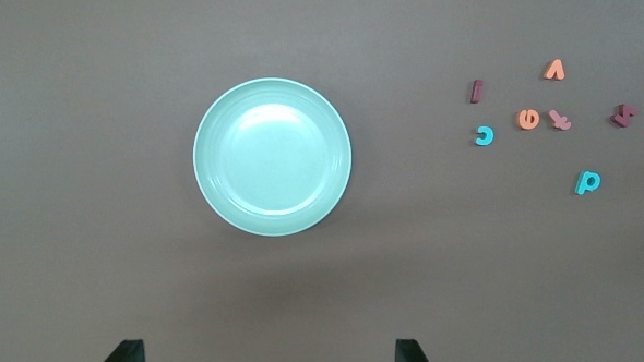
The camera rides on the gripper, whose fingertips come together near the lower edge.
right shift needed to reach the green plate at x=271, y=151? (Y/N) N
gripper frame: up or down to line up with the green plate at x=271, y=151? To aim directly at the green plate at x=271, y=151, the end effector must shift, in its own frame, up.
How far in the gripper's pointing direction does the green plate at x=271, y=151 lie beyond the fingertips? The forward offset of the green plate at x=271, y=151 from the gripper's fingertips along the gripper's pointing direction is 391 mm.
